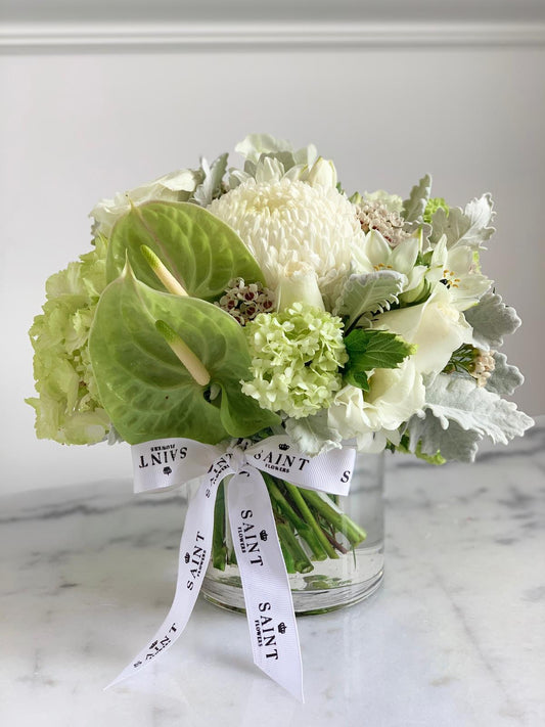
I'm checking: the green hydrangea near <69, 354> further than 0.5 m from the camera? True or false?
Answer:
True.
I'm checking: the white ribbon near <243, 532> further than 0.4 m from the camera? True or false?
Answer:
True.
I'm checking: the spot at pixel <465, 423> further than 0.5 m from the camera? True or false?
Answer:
True.
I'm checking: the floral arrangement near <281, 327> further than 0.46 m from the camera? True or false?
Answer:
True.
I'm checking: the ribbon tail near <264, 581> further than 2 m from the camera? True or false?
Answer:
False.
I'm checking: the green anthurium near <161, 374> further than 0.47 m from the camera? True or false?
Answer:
True.
